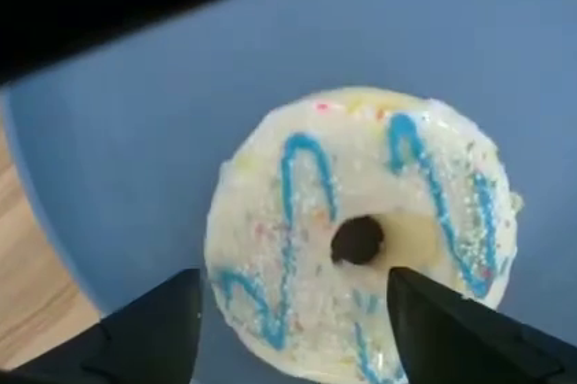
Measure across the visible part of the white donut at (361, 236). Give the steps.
Real size: about 7.7 cm
Edge pixels: (211, 208), (510, 268)
Apparent size = sqrt((510 - 211)^2 + (268 - 208)^2) = 305 px
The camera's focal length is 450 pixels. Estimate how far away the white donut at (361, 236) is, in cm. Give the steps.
Distance = focal length * real size / apparent size = 450 * 7.7 / 305 = 11.4 cm
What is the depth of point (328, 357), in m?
0.119
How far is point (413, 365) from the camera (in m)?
0.092
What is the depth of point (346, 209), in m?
0.107
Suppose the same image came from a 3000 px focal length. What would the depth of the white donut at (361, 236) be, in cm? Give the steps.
Distance = focal length * real size / apparent size = 3000 * 7.7 / 305 = 75.7 cm
